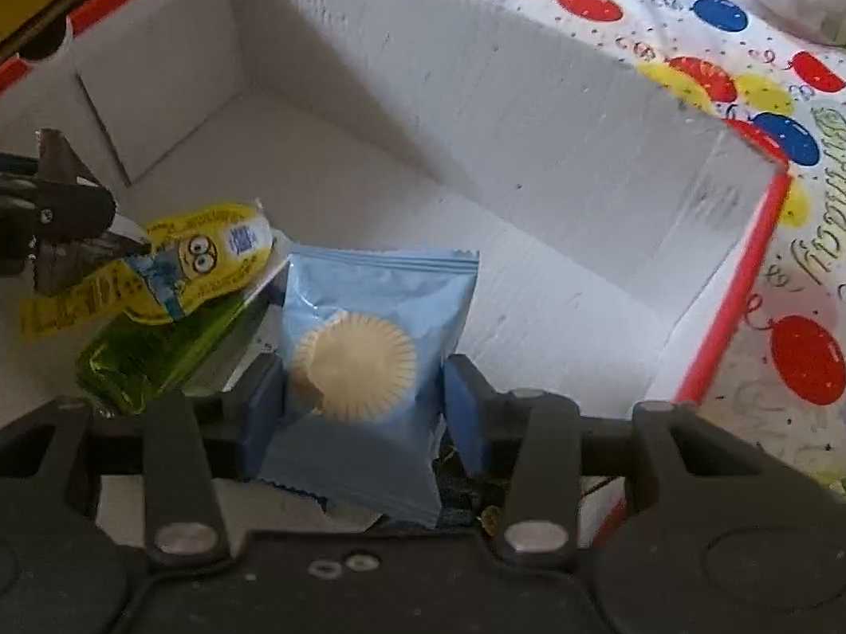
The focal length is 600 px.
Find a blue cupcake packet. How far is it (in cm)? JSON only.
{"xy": [369, 373], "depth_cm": 14.1}
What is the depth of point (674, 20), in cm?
37.4
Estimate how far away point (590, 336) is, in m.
0.245
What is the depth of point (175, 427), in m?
0.083
